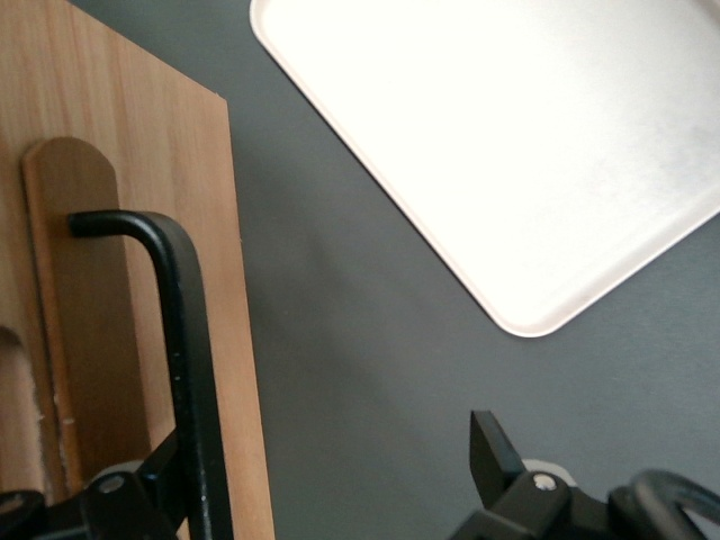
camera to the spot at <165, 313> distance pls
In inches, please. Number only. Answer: 4.5
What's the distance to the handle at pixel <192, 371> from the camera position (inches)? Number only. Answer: 4.5
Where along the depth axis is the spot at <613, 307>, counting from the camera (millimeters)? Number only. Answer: 352
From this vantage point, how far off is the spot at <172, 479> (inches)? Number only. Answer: 4.4
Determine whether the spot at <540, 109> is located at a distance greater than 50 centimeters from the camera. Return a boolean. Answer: False
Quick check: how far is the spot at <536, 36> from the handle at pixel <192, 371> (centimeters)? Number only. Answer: 35.8
